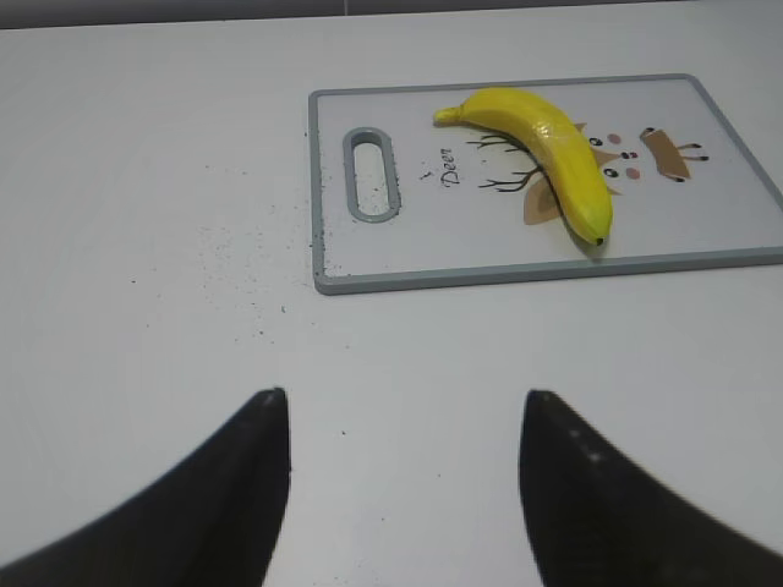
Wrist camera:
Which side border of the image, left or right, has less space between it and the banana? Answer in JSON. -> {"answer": "right"}
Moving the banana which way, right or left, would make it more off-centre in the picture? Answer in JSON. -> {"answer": "right"}
